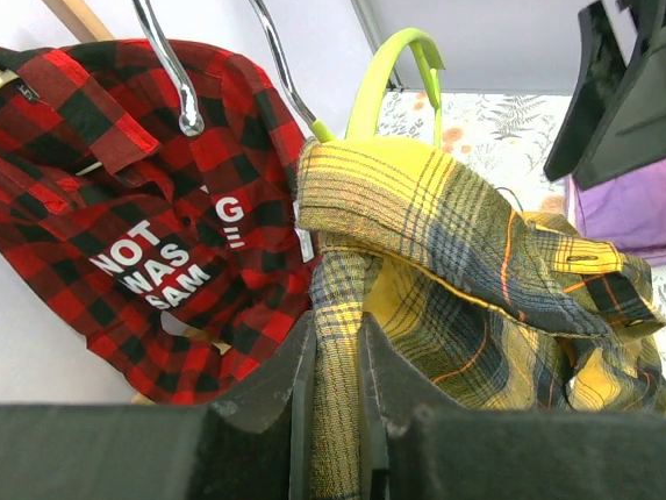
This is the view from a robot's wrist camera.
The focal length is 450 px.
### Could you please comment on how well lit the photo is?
The photo is brightly lit, so the colours and fabric patterns are easy to see.

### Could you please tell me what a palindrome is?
A palindrome is a word or phrase that reads the same forwards and backwards, such as "level".

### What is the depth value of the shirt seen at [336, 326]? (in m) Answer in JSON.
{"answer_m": 0.122}

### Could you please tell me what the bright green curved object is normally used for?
It looks like a clothes hanger, which is normally used for hanging up garments.

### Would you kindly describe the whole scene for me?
A dark gripper is in the foreground, with yellow and grey plaid fabric between its fingers and a bright green hanger above it. On the left hangs a red and black checked garment with white lettering, beside shiny metal hooks or rods. Behind them are pale walls, a light patterned surface and some purple fabric on the right.

